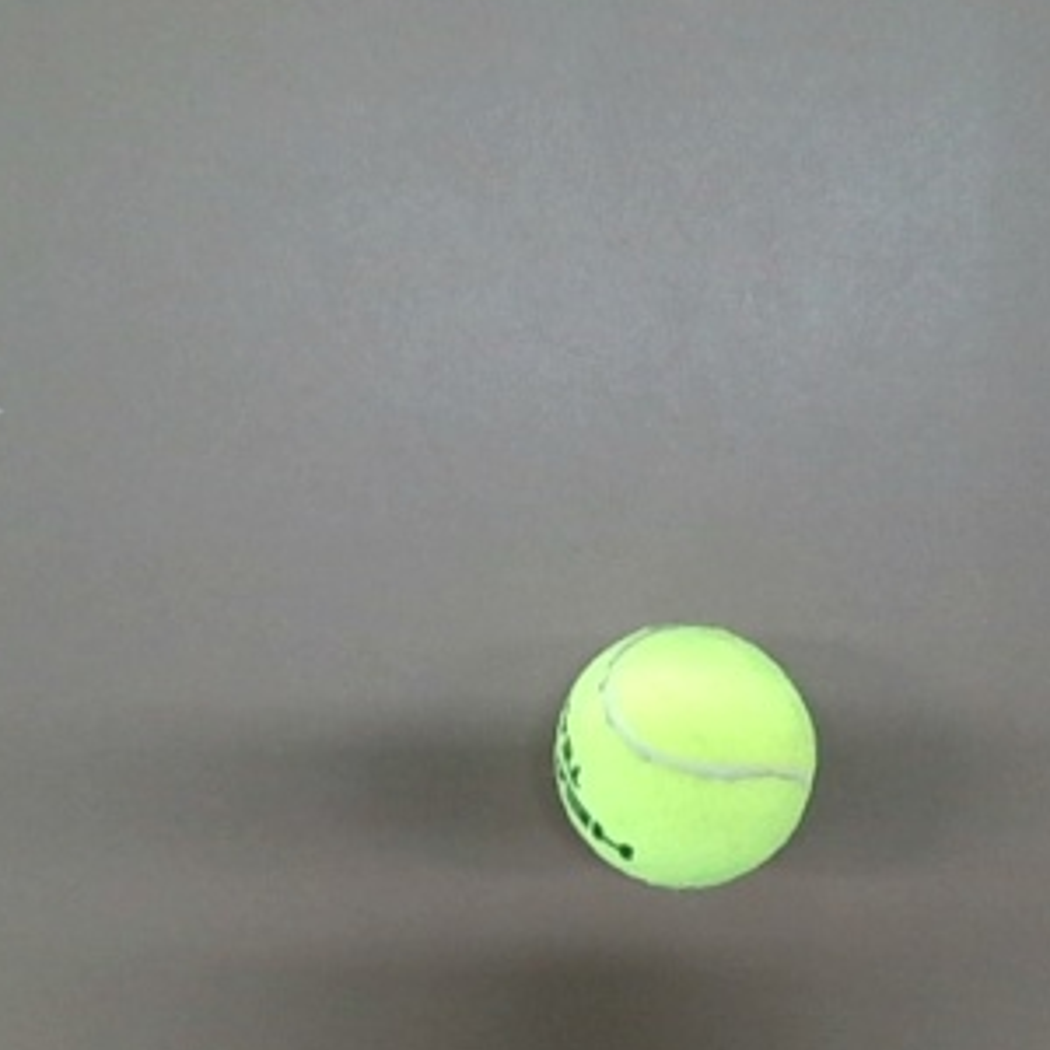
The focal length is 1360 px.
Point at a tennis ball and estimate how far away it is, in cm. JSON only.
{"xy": [687, 736], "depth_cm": 31.7}
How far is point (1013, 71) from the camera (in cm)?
34.9
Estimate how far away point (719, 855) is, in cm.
32.8
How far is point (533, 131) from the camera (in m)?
0.35
